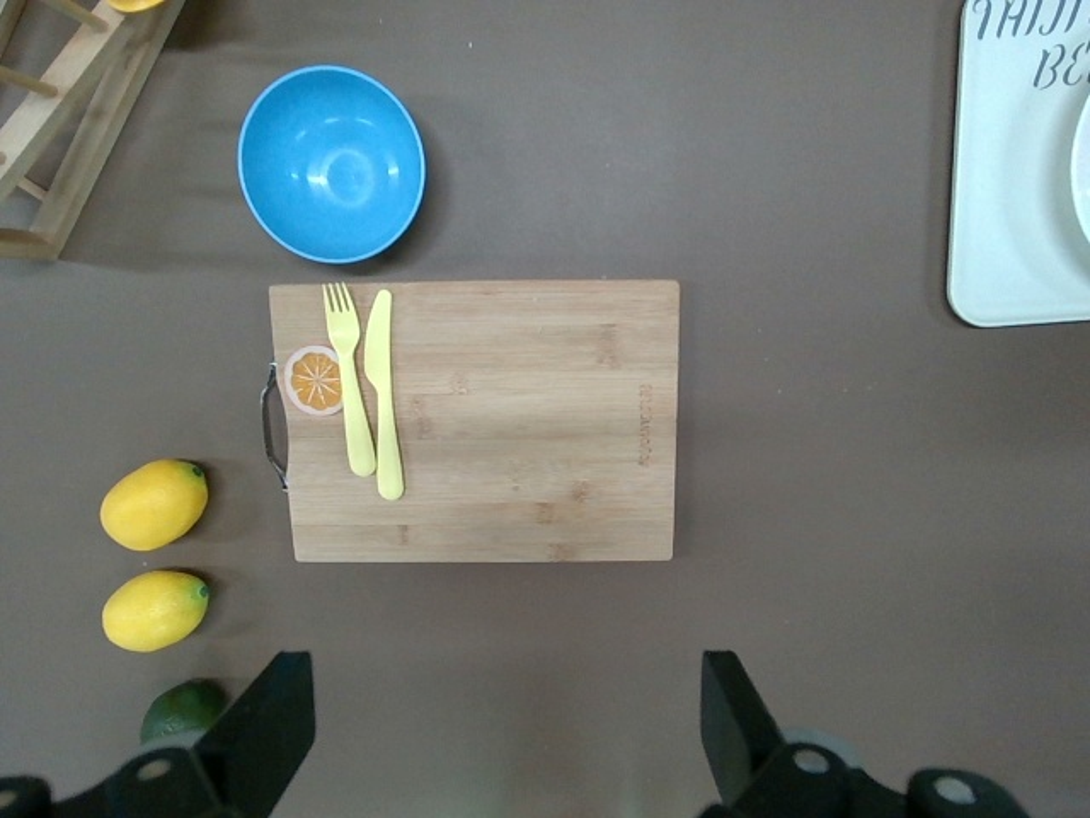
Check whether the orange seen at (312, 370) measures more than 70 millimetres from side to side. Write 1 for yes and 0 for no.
0
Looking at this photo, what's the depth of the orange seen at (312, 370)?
53.3 centimetres
